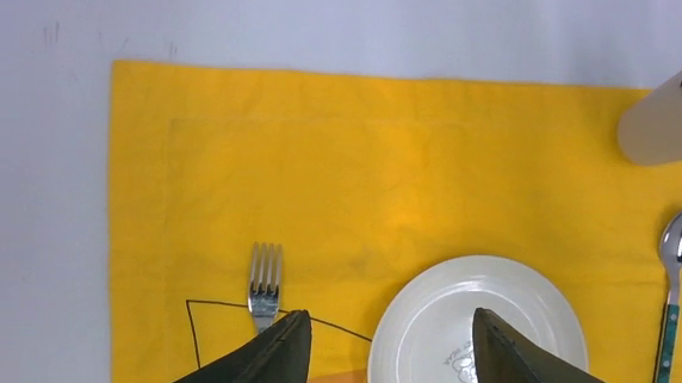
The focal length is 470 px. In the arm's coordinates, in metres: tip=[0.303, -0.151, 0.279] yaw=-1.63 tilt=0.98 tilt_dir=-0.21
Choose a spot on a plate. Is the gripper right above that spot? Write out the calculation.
Plate: pixel (422, 375)
Going straight down, the gripper lands at: (332, 311)
Offset right in the image ≈ 0.078 m
Offset up in the image ≈ -0.056 m
Image right, in the arm's axes = (cos(yaw), sin(yaw)) = (cos(-1.63), sin(-1.63)) = (-0.059, -0.998)
Image up, in the arm's axes = (-sin(yaw), cos(yaw)) = (0.998, -0.059)
Move = offset right × image right + offset up × image up = 0.078 × (-0.059, -0.998) + (-0.056) × (0.998, -0.059) = (-0.060, -0.075) m
Goal = tip + move = (0.303, -0.151) + (-0.060, -0.075) = (0.243, -0.226) m
Distance to move = √((-0.060)² + (-0.075)²) = 0.096 m
Lined up (within 0.02 m)? 0.096 ≥ 0.02, so no
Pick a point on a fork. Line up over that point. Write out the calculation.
Fork: pixel (264, 294)
Going straight down, the gripper lands at: (332, 311)
Offset right in the image ≈ -0.057 m
Offset up in the image ≈ 0.015 m
Image right, in the arm's axes = (cos(yaw), sin(yaw)) = (cos(-1.63), sin(-1.63)) = (-0.059, -0.998)
Image up, in the arm's axes = (-sin(yaw), cos(yaw)) = (0.998, -0.059)
Move = offset right × image right + offset up × image up = -0.057 × (-0.059, -0.998) + 0.015 × (0.998, -0.059) = (0.018, 0.056) m
Goal = tip + move = (0.303, -0.151) + (0.018, 0.056) = (0.321, -0.095) m
Distance to move = √(0.018² + 0.056²) = 0.059 m
Lined up before the move (within 0.02 m)? 0.059 ≥ 0.02, so no
